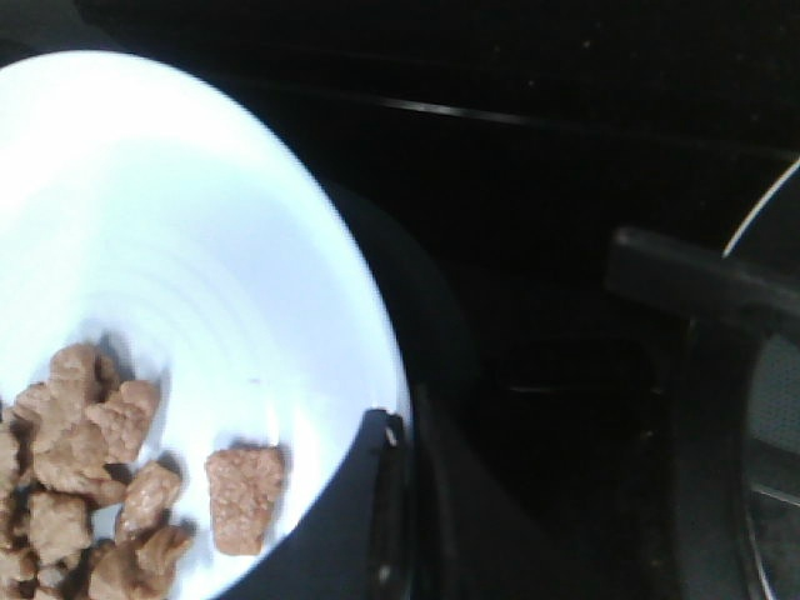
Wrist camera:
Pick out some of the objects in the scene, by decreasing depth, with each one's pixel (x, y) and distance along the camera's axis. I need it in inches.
- brown meat chunk: [23, 430], 6.5 in
- brown meat chunk: [108, 378], 6.5 in
- brown meat chunk: [46, 419], 6.4 in
- brown meat chunk: [73, 381], 6.3 in
- brown meat chunk: [125, 419], 6.1 in
- brown meat chunk: [74, 464], 6.1 in
- brown meat chunk: [59, 528], 6.0 in
- brown meat chunk: [154, 489], 5.9 in
- brown meat chunk: [131, 570], 5.8 in
- brown meat chunk: [245, 484], 5.7 in

